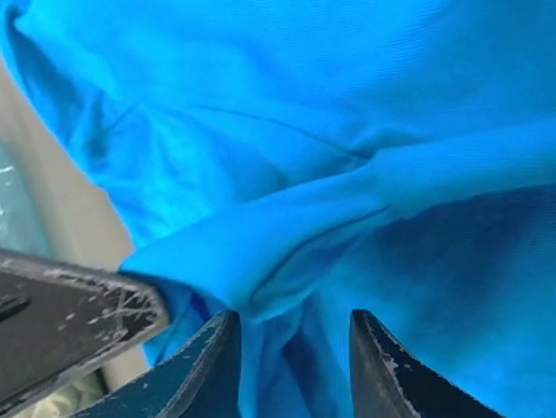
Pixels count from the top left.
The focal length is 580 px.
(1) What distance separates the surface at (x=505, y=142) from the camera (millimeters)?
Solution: about 107 mm
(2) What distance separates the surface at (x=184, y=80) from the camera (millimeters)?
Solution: about 179 mm
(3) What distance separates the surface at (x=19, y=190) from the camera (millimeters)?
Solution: about 399 mm
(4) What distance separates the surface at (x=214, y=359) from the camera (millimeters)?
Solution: about 106 mm
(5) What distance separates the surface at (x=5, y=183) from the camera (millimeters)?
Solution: about 399 mm
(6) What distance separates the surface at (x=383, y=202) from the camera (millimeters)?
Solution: about 130 mm
